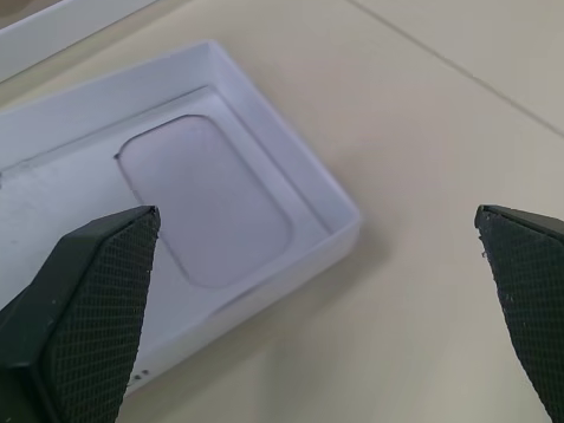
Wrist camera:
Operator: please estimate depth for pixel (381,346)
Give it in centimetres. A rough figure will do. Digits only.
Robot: 15
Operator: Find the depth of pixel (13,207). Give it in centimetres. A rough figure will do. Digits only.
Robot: 17
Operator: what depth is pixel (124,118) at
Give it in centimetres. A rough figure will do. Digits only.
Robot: 19
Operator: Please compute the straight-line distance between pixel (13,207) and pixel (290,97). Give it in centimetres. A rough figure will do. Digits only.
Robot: 12
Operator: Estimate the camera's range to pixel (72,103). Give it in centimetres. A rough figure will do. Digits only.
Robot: 18
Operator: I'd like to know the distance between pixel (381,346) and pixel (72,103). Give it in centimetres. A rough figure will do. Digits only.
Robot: 14
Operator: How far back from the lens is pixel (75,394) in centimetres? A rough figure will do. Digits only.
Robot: 6
